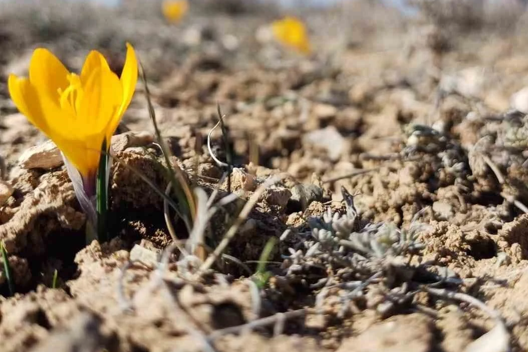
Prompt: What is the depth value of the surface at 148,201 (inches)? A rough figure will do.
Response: 11 in

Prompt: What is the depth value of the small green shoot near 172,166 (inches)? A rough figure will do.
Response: 10 in

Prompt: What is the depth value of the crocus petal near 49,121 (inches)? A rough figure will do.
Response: 10 in

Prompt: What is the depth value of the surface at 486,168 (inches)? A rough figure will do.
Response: 13 in

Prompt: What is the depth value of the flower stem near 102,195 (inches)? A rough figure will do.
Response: 10 in

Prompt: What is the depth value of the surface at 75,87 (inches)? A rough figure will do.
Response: 10 in

